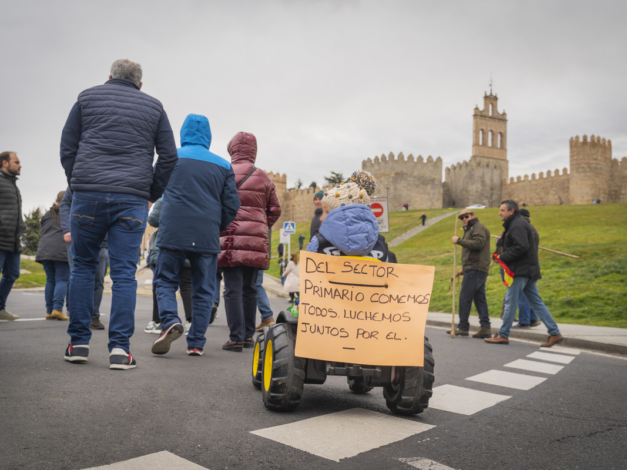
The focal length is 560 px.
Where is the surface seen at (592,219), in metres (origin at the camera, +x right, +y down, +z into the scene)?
(18.23, -1.02, 36.74)

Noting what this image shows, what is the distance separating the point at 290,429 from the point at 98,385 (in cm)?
142

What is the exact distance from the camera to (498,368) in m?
5.74

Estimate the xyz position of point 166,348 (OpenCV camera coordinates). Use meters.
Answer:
(-1.30, 1.00, 4.94)

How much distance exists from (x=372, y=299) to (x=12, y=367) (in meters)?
2.69

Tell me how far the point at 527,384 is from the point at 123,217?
3.70 m

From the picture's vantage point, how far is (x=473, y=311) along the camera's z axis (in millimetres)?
14163

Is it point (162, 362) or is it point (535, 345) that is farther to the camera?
point (535, 345)

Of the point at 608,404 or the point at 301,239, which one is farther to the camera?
the point at 301,239

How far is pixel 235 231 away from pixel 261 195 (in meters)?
0.50

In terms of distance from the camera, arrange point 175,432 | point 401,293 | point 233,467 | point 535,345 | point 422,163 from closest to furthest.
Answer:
point 233,467
point 175,432
point 401,293
point 535,345
point 422,163

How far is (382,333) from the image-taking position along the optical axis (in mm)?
3474

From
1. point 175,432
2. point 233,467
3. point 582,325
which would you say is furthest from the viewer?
point 582,325

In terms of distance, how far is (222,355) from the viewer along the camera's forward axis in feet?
17.8

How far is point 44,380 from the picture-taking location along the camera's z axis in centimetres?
365

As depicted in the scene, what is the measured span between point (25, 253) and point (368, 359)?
183 ft

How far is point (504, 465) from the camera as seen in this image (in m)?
2.64

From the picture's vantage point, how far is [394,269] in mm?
3547

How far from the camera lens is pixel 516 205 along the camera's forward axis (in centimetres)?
872

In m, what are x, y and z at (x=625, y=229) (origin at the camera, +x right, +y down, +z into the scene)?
(16.68, -0.30, 30.09)

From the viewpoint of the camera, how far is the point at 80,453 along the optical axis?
2.38 metres

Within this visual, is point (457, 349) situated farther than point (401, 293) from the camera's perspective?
Yes

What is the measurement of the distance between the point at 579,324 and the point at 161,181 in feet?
31.6
